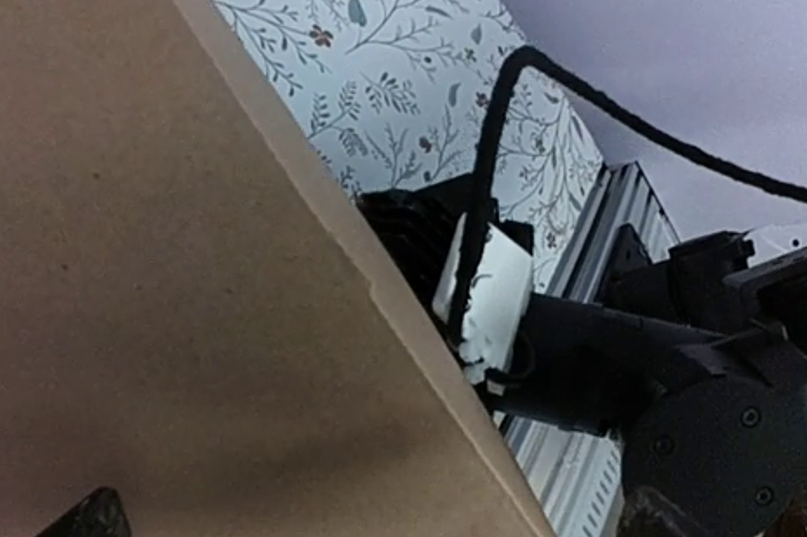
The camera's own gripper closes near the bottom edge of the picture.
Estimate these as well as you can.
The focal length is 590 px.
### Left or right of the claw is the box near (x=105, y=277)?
left

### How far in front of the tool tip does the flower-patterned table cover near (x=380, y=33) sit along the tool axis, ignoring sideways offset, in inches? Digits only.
15.0

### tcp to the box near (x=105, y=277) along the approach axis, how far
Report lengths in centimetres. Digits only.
3.2

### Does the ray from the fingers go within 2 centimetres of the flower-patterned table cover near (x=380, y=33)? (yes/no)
No

